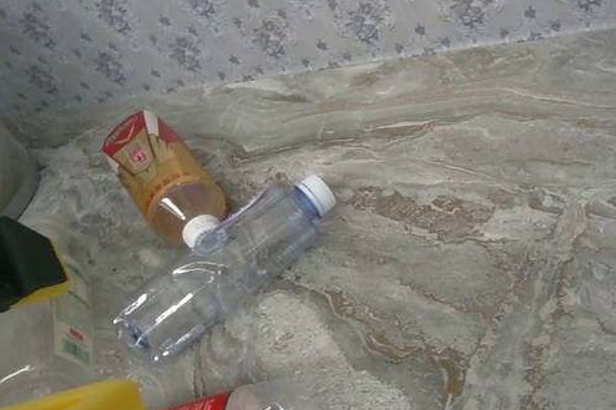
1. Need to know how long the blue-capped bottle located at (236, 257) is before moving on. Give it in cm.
~17.9 cm.
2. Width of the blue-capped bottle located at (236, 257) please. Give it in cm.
~5.8 cm.
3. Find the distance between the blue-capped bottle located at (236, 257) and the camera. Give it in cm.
~35.6 cm.
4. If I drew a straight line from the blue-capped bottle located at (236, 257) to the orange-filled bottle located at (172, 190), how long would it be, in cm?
~8.7 cm.
